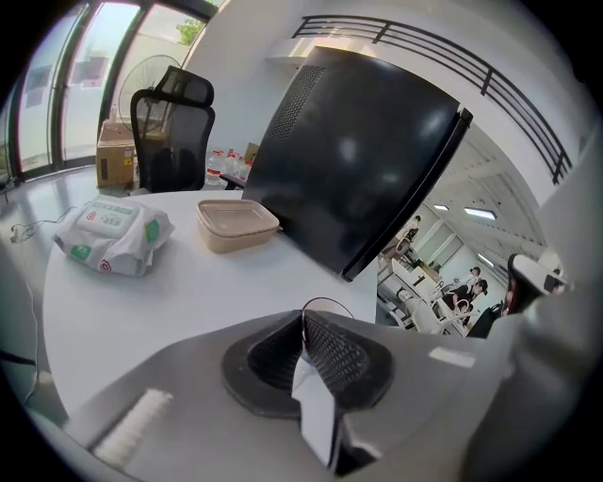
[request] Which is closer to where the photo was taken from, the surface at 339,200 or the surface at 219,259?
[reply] The surface at 219,259.
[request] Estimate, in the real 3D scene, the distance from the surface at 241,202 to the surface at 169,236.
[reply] About 0.170 m.
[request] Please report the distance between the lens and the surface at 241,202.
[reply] About 0.309 m.
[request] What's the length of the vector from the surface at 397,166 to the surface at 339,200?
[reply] About 0.125 m.
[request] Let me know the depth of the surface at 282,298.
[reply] About 0.225 m.
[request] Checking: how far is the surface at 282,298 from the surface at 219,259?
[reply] About 0.126 m.
